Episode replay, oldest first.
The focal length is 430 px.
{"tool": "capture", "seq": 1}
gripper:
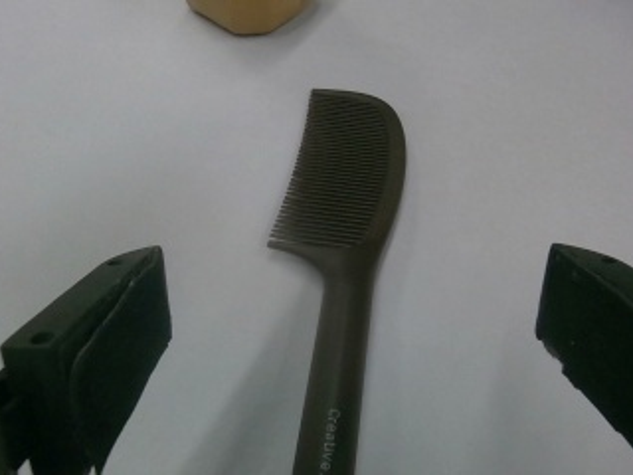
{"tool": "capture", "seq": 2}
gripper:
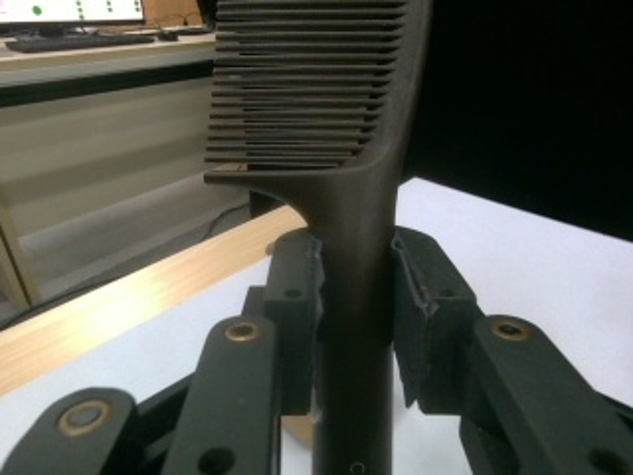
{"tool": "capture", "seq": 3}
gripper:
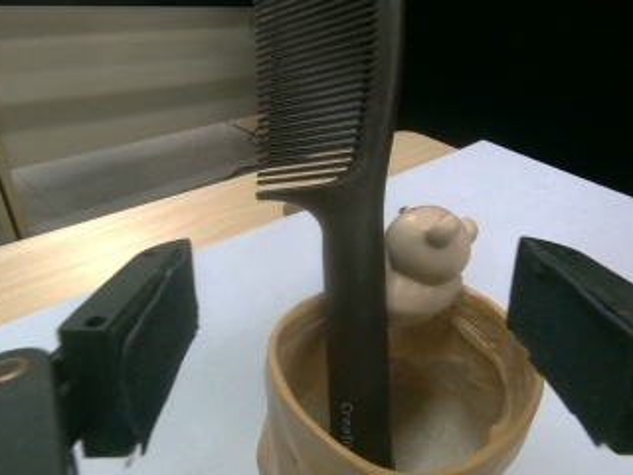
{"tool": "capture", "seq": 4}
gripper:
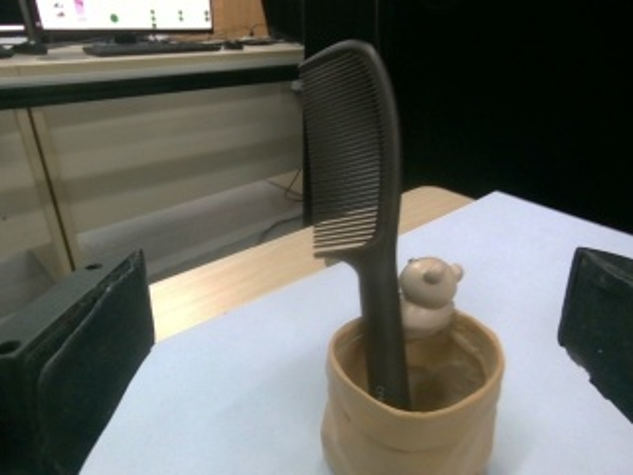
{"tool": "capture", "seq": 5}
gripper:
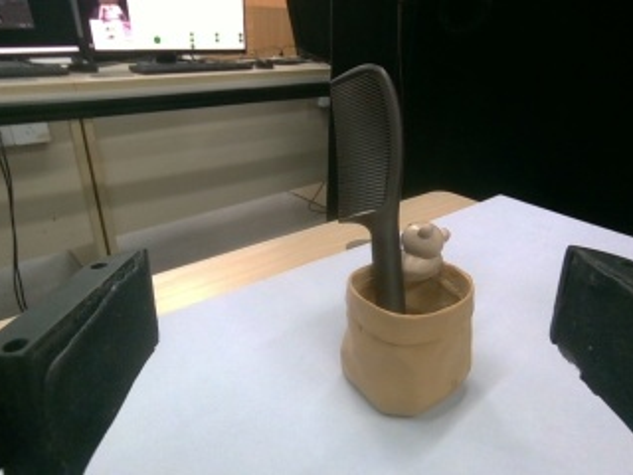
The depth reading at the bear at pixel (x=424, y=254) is 271 mm.
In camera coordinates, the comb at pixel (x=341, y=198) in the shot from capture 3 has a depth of 122 mm.
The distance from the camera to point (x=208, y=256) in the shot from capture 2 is 477 mm.
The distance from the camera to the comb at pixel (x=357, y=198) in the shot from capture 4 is 205 mm.
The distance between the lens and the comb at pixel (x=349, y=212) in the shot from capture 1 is 188 mm.
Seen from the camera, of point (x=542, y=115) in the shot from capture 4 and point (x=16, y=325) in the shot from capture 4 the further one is point (x=542, y=115) in the shot from capture 4.
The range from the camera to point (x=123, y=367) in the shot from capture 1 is 77 mm.
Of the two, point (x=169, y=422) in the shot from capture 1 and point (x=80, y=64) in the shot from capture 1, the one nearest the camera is point (x=169, y=422) in the shot from capture 1.
